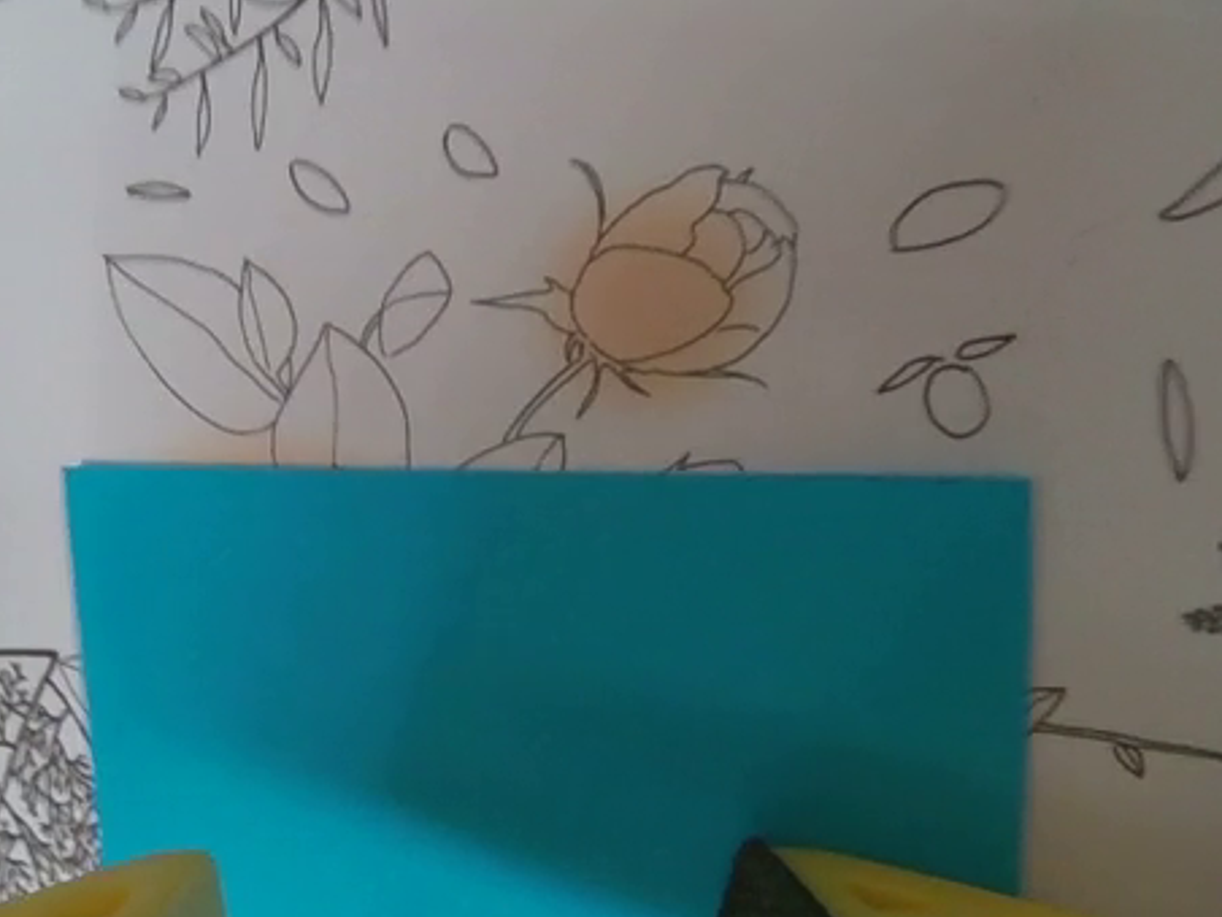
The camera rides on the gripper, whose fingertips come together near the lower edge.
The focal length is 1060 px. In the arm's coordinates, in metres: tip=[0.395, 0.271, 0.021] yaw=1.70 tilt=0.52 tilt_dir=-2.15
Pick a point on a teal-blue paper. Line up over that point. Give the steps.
Teal-blue paper: pixel (474, 723)
Where the gripper would land: (524, 856)
Offset right in the picture ≈ -0.005 m
Offset up in the picture ≈ 0.013 m
Picture right, in the arm's axes = (cos(yaw), sin(yaw)) = (cos(1.70), sin(1.70)) = (-0.129, 0.992)
Picture up, in the arm's axes = (-sin(yaw), cos(yaw)) = (-0.992, -0.129)
Move = offset right × picture right + offset up × picture up = -0.005 × (-0.129, 0.992) + 0.013 × (-0.992, -0.129) = (-0.012, -0.007) m
Target = tip + move = (0.395, 0.271) + (-0.012, -0.007) = (0.383, 0.264) m
Length of the move = √((-0.012)² + (-0.007)²) = 0.014 m
Lined up already (within 0.02 m)? 0.014 < 0.02, so yes
